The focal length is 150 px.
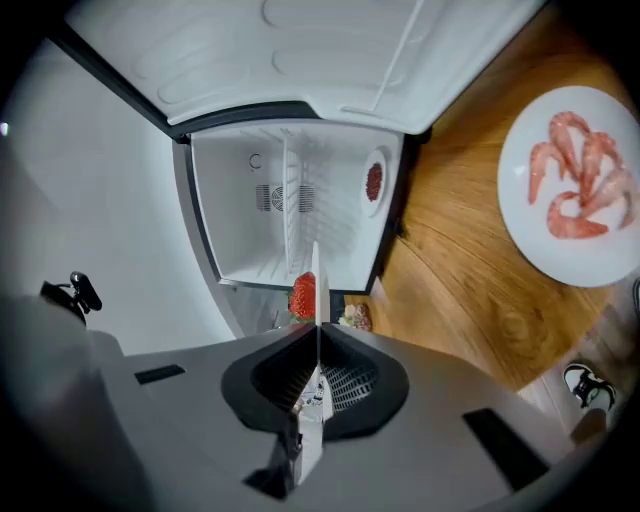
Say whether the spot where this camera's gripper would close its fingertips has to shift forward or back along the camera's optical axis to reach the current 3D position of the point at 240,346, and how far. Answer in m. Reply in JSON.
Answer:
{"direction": "back", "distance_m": 0.039}

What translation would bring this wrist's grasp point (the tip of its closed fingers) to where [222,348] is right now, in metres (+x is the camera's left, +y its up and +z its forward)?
(0.044, 0.004, -0.044)

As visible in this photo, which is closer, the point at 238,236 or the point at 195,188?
the point at 195,188

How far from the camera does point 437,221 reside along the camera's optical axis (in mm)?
205

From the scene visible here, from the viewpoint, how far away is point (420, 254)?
0.817 ft

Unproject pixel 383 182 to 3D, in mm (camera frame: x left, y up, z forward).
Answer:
(-125, 140, 274)

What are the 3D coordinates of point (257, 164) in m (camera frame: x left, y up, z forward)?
(0.202, 0.281, 0.423)

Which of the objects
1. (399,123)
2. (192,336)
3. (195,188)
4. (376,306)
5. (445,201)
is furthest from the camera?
(192,336)

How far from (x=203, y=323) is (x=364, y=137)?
2884 millimetres

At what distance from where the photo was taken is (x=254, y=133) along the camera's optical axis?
252 mm

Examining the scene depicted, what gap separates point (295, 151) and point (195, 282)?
6.159 ft

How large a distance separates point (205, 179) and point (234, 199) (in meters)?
0.13

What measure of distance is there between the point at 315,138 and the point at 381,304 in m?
0.46

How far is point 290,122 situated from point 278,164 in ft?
0.77

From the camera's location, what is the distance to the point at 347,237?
552 millimetres

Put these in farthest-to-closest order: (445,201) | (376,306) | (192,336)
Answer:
(192,336) → (376,306) → (445,201)

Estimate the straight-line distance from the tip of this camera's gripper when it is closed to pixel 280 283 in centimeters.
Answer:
31.4

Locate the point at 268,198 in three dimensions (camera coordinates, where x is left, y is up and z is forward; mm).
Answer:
(177, 183, 481)

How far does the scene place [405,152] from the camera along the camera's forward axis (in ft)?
0.75

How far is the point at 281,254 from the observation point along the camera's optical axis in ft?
1.69

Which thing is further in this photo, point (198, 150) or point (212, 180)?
point (212, 180)

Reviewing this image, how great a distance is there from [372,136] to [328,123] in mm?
95

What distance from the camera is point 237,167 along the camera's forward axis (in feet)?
1.26

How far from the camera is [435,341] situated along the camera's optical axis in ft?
0.60

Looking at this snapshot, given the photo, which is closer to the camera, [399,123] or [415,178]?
[399,123]

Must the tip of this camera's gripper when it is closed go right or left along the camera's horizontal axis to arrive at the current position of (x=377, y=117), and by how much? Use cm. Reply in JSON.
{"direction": "right", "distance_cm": 7.1}

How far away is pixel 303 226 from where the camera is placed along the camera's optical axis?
537 millimetres
